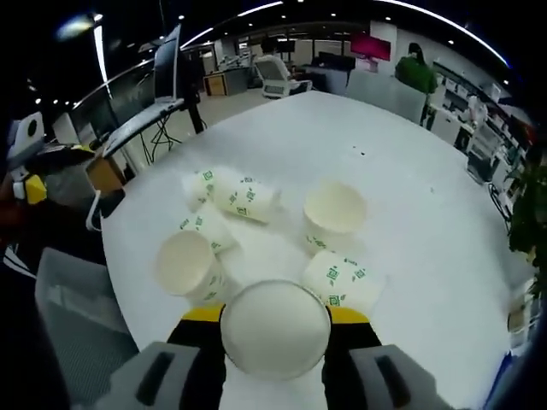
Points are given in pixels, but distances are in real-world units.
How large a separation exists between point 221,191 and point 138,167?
1850 mm

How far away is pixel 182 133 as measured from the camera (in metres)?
2.327

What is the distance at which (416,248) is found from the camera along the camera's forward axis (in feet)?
0.748

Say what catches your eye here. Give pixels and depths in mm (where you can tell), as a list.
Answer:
- grey chair [77,316]
- paper cup [275,333]: 72 mm

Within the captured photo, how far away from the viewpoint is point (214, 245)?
215 millimetres

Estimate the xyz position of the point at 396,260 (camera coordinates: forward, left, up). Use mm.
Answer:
(222, -185, -63)

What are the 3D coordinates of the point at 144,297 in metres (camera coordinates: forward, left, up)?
(0.209, 0.204, -0.125)

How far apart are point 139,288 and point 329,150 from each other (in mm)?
494

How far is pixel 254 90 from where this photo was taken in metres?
3.895

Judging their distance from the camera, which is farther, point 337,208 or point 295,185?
point 295,185

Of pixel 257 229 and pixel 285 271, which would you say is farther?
pixel 257 229

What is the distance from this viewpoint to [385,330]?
0.164m

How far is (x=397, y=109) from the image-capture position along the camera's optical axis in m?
0.630

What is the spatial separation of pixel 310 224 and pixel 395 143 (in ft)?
1.633

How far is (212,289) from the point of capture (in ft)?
0.567

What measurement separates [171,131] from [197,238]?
326.1 cm

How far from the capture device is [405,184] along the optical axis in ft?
1.058

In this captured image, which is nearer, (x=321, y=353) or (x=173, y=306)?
(x=321, y=353)
